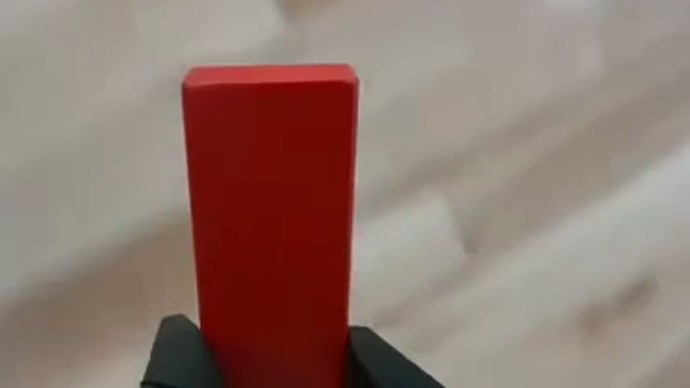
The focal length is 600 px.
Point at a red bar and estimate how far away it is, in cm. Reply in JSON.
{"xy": [269, 112], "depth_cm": 8.4}
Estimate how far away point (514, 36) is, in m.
0.255
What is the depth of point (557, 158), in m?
0.265
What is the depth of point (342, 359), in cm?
10.1
